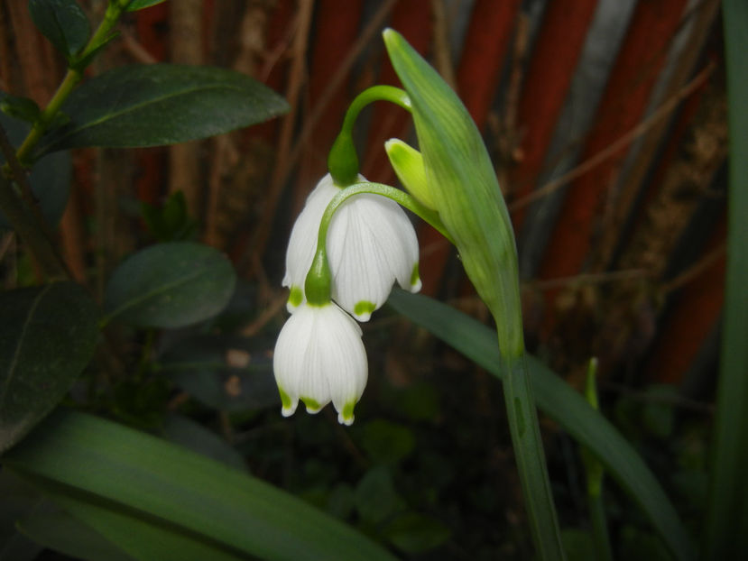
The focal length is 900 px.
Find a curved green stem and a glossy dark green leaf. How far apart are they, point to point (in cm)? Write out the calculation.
Curved green stem: at (320, 256), depth: about 10.6 cm
Glossy dark green leaf: at (161, 107), depth: about 13.3 cm
Offset across the image: about 3.4 cm
Depth offset = 13.3 - 10.6 = 2.7 cm
Total distance = sqrt(offset across the image^2 + depth offset^2) = sqrt(3.4^2 + 2.7^2) = 4.3 cm
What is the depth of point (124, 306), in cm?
15.3
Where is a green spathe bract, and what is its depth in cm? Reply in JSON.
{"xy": [462, 188], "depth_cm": 10.2}
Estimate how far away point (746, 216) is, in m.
0.14
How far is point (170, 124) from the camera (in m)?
0.13
